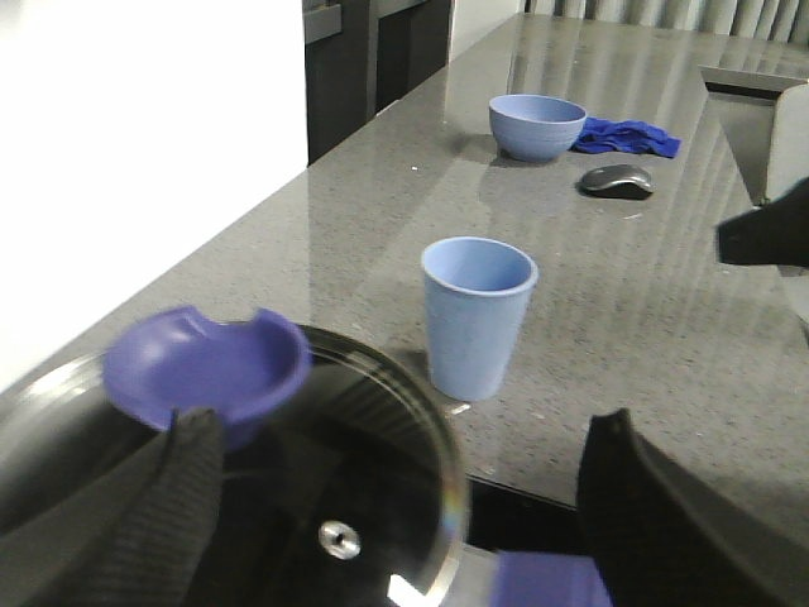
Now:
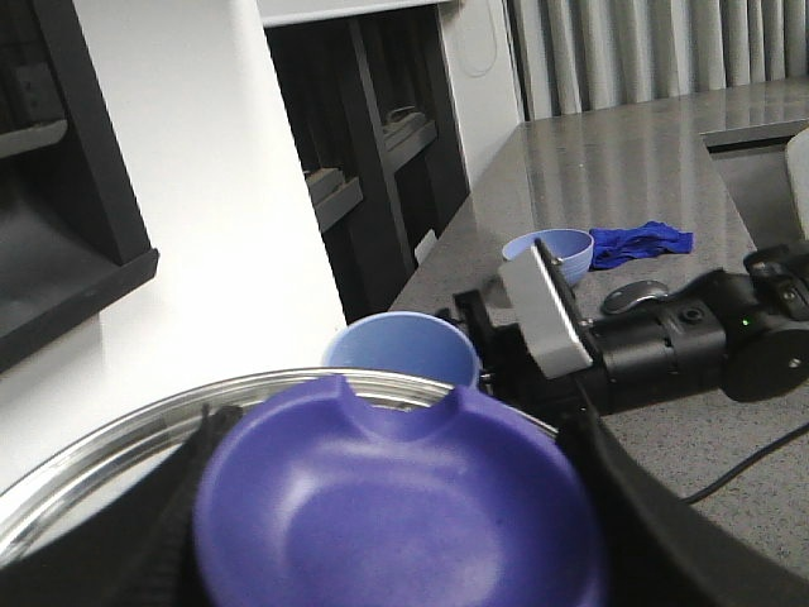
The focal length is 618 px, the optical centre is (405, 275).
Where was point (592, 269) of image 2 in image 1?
[573, 149]
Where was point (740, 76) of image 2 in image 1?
[745, 29]
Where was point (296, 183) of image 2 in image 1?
out of view
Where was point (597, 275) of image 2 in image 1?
[577, 156]
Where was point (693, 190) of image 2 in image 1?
[683, 108]
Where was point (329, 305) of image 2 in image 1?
[294, 97]
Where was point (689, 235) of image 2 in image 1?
[677, 142]
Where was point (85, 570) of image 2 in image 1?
on the gripper
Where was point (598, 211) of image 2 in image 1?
[586, 104]
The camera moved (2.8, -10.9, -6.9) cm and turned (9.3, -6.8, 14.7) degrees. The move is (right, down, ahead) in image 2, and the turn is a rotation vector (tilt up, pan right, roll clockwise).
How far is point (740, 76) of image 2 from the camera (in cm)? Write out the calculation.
Match in image 1: (745, 29)
Lens distortion: small
Without the rotation = (745, 29) rotated by (-9.3, 6.8, -14.7) degrees = (758, 40)
Disparity in y = 40 - 76 = -36 px
Pixels from centre = 40 - 275 = -235 px
Depth = (focal length × move down - pixels from centre × move ahead) / disparity = (618 × (-10.9) - (-235) × (-6.9)) / (-36) = (-6736.2 - 1621.5) / (-36) = -8357.7 / (-36) = 232.2 cm
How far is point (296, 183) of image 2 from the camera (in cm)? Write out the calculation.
Match in image 1: out of view, so can't triangulate
Depth by eye ≈ 83.6 cm
